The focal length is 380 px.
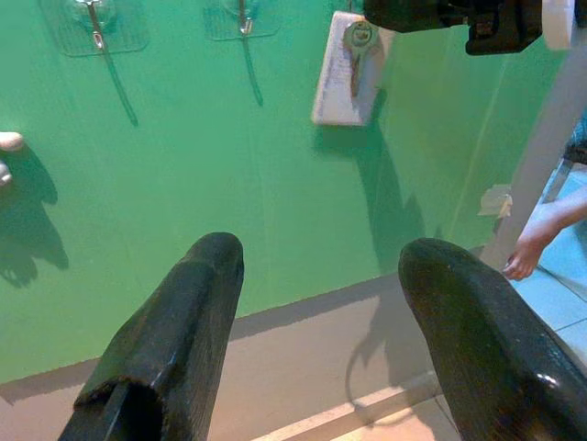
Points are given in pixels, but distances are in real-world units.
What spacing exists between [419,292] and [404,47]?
0.261 metres

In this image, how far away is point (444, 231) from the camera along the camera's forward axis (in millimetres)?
457

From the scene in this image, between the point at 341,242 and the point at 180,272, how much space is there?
0.332 metres

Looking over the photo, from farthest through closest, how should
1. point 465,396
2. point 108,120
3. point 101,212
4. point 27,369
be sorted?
point 27,369
point 101,212
point 108,120
point 465,396

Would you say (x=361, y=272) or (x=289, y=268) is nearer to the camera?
(x=289, y=268)

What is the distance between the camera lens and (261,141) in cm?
29.9

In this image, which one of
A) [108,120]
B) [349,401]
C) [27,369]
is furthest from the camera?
[349,401]

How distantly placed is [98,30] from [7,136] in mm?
86

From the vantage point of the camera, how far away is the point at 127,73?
239mm

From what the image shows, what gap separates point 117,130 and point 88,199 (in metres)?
0.059

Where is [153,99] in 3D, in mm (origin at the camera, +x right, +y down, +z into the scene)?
(-98, -82, 253)

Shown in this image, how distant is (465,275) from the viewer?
0.244 ft

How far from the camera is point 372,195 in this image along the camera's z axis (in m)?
0.376

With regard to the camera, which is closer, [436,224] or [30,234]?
[30,234]

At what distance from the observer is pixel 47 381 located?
37.2 centimetres

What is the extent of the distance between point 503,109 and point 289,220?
0.243 meters

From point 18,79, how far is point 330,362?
0.517 metres

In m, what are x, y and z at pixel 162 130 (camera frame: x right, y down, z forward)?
(-0.097, -0.065, 0.266)

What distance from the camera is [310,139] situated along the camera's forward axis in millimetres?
313

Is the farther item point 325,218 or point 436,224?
point 436,224

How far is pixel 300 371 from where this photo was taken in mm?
557

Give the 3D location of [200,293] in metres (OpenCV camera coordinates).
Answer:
(-0.018, 0.014, 0.069)

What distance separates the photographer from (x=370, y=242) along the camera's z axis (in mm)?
417
